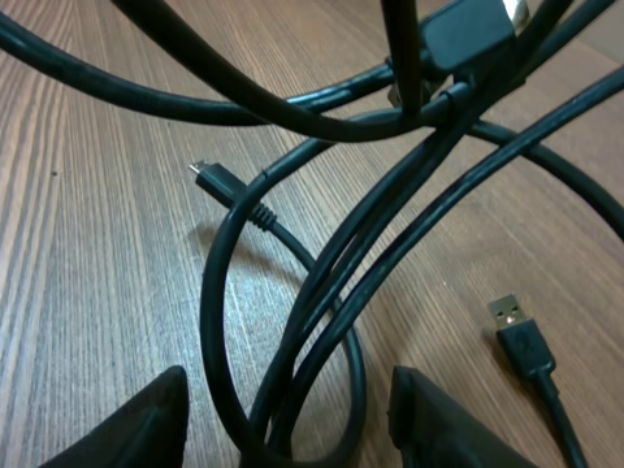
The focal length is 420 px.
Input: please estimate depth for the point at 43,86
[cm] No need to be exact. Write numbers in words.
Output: twenty-six centimetres
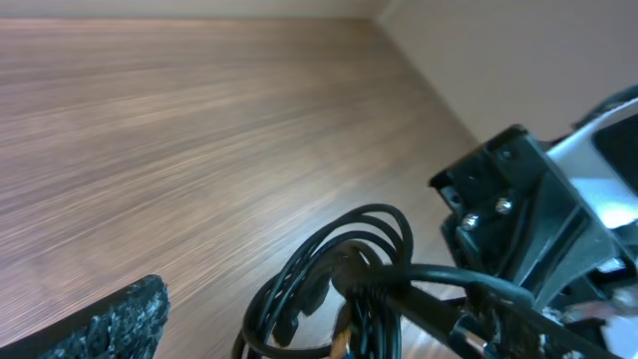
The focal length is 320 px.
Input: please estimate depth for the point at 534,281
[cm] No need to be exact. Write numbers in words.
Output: thirteen centimetres
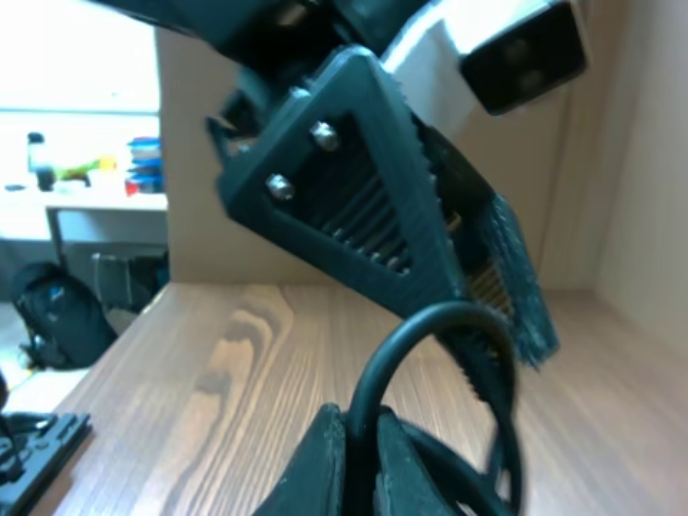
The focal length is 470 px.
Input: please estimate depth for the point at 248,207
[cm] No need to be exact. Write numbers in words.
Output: fifteen centimetres
